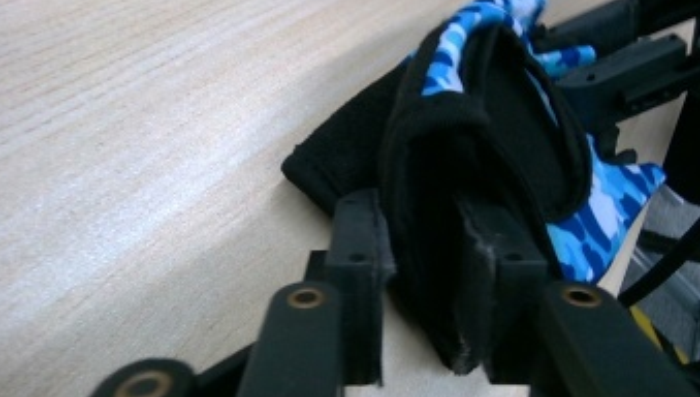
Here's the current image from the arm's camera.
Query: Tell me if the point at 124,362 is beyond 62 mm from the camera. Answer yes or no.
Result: Yes
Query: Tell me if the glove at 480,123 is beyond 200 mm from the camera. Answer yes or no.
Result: No
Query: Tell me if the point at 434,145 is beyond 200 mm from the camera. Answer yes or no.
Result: No
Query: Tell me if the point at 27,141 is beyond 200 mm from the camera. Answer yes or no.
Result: No
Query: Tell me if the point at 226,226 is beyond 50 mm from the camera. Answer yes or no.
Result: Yes
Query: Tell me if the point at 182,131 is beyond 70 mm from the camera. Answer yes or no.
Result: Yes
